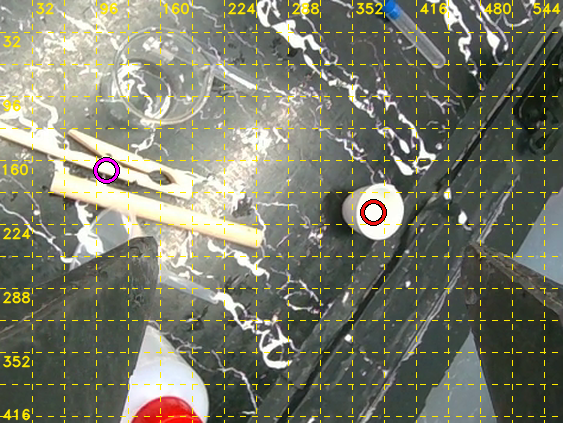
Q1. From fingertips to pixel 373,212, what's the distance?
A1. 10.6 inches.

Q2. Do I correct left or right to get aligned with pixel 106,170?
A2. Left.

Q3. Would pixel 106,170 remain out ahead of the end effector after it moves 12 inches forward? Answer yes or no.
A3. No.

